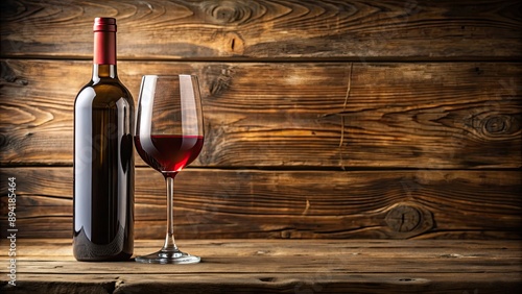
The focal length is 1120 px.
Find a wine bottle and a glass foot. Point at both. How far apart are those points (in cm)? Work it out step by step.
Wine bottle: at (102, 157), depth: about 138.4 cm
Glass foot: at (168, 258), depth: about 137.1 cm
Difference across the image: about 14.8 cm
Depth difference = 138.4 - 137.1 = 1.3 cm
Straight-line distance = sqrt(difference across the image^2 + depth difference^2) = sqrt(14.8^2 + 1.3^2) = 14.9 cm
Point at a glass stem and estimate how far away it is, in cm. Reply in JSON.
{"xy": [170, 216], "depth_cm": 140.1}
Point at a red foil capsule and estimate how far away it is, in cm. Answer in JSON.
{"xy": [104, 41], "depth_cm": 138.8}
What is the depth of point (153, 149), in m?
1.38
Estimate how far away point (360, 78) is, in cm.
163.3
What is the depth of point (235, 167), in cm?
163.5
